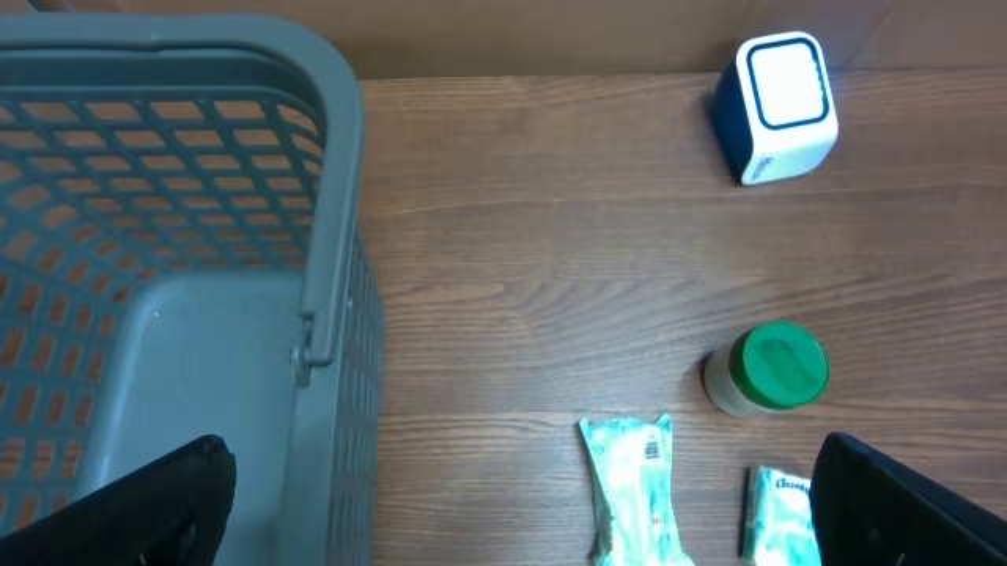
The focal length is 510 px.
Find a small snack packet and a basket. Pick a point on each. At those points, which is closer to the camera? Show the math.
Small snack packet: pixel (627, 442), depth ≈ 42.5 cm
Basket: pixel (194, 319), depth ≈ 47.6 cm
Comparison: 42.5 < 47.6
Closer: small snack packet
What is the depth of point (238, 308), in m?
0.48
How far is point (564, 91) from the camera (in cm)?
57.7
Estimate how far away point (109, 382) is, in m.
0.44
